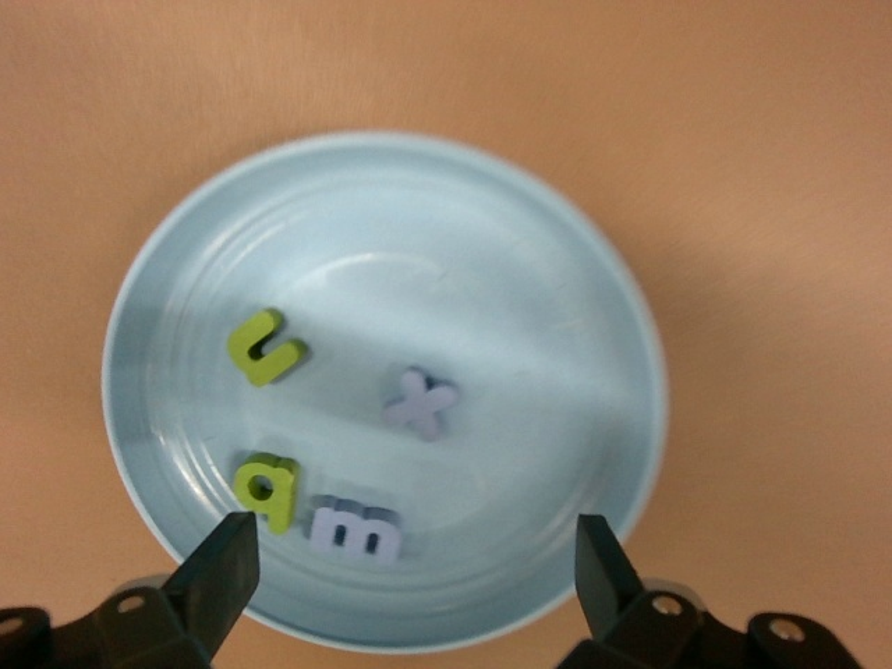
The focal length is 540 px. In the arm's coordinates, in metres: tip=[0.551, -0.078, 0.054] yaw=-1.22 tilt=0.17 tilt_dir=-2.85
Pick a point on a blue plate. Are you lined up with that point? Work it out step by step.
Blue plate: pixel (407, 254)
Going straight down, the gripper lands at: (426, 457)
Offset right in the image ≈ -0.004 m
Offset up in the image ≈ 0.082 m
Image right, in the arm's axes = (cos(yaw), sin(yaw)) = (cos(-1.22), sin(-1.22)) = (0.344, -0.939)
Image up, in the arm's axes = (-sin(yaw), cos(yaw)) = (0.939, 0.344)
Move = offset right · image right + offset up · image up = -0.004 · (0.344, -0.939) + 0.082 · (0.939, 0.344) = (0.076, 0.032) m
Target = tip + move = (0.551, -0.078) + (0.076, 0.032) = (0.627, -0.046) m
Length of the move = √(0.076² + 0.032²) = 0.082 m
Lined up (within 0.02 m)? 0.082 ≥ 0.02, so no
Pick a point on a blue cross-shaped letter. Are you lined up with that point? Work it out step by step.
Blue cross-shaped letter: pixel (425, 397)
Going straight down, the gripper lands at: (426, 457)
Offset right in the image ≈ 0.000 m
Offset up in the image ≈ 0.028 m
Image right, in the arm's axes = (cos(yaw), sin(yaw)) = (cos(-1.22), sin(-1.22)) = (0.344, -0.939)
Image up, in the arm's axes = (-sin(yaw), cos(yaw)) = (0.939, 0.344)
Move = offset right · image right + offset up · image up = 0.000 · (0.344, -0.939) + 0.028 · (0.939, 0.344) = (0.026, 0.010) m
Target = tip + move = (0.551, -0.078) + (0.026, 0.010) = (0.577, -0.068) m
Length of the move = √(0.026² + 0.010²) = 0.028 m
Lined up (within 0.02 m)? 0.028 ≥ 0.02, so no
